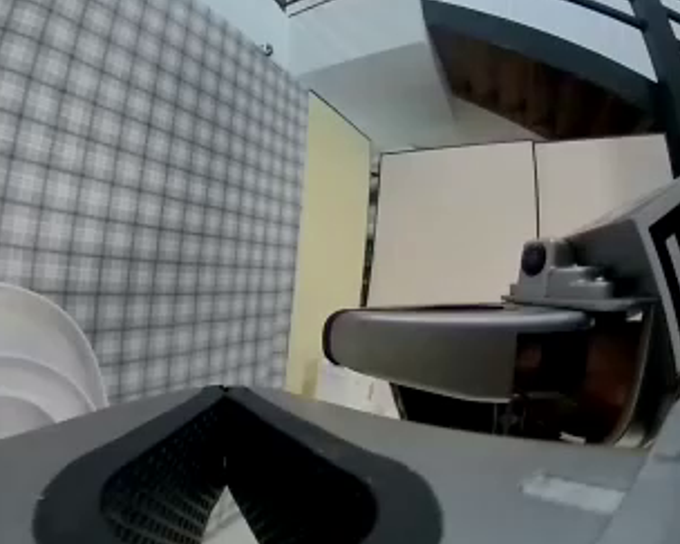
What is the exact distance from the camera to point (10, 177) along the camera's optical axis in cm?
37.0

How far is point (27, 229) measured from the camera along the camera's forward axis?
0.417m

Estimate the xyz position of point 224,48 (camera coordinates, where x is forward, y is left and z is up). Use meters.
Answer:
(0.818, 0.296, 0.657)

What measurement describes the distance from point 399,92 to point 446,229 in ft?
4.399

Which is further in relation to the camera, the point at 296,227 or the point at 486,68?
the point at 486,68

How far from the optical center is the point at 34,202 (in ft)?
1.375

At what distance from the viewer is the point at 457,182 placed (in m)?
1.872

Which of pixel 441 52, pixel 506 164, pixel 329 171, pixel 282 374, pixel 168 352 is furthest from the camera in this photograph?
pixel 441 52

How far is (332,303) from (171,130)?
3.621 feet

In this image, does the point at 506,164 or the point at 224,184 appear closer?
the point at 224,184

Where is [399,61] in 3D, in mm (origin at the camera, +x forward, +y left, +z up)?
(2144, -490, 1391)

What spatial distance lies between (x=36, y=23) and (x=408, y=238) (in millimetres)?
1853

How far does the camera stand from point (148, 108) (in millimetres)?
614

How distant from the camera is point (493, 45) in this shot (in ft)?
6.774

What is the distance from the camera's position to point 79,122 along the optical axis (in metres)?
0.469

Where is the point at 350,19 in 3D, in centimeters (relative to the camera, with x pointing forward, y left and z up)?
(210.5, -19.9, 177.3)

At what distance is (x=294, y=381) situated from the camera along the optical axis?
1.408 metres

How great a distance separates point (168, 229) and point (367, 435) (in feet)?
2.540

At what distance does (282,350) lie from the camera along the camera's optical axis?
4.200ft

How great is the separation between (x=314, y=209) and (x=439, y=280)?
0.835 metres

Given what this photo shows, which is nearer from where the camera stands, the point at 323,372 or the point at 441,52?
the point at 323,372

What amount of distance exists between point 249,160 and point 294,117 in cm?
33.7

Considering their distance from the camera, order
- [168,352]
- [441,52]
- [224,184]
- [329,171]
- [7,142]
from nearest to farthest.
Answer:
[7,142] < [168,352] < [224,184] < [329,171] < [441,52]
